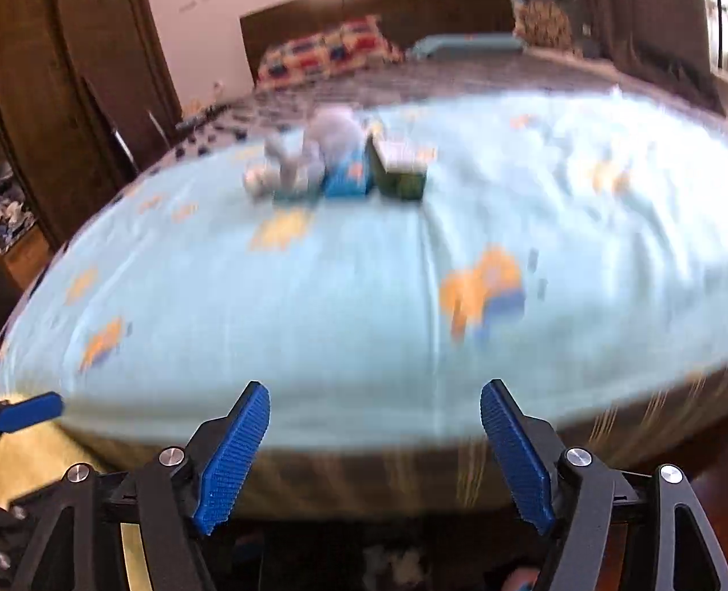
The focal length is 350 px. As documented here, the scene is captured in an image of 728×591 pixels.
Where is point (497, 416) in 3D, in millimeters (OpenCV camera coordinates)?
(40, 36, 96)

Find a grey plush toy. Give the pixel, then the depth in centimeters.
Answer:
[309,157], 30.0 centimeters

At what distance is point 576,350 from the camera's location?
155mm

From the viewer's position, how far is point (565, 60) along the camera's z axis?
1088 millimetres

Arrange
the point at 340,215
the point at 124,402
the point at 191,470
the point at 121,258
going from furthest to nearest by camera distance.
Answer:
the point at 121,258
the point at 340,215
the point at 124,402
the point at 191,470

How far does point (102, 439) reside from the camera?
0.214 metres

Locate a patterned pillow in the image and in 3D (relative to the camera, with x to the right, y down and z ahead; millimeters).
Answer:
(327, 51), at (-169, -1085, 1289)

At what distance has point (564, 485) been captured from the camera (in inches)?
2.42

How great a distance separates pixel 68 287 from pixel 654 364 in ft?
1.894

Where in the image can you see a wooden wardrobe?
(58, 65)

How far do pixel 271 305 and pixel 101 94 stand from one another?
5.571 ft

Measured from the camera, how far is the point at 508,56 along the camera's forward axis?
1182 millimetres

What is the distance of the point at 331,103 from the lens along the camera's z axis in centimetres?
77.2

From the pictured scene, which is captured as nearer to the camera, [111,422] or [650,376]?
[650,376]

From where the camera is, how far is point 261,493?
218 millimetres

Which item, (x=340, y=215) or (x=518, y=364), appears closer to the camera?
(x=518, y=364)

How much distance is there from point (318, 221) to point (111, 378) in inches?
8.18

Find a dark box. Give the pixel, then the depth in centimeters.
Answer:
(401, 168), 26.4 centimeters

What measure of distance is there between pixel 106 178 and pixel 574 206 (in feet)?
5.553

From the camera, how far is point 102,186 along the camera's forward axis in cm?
118.5

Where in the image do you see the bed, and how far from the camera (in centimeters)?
[372,277], 20.8 centimeters

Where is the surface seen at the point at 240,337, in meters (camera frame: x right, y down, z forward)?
(-0.074, 0.025, 0.201)
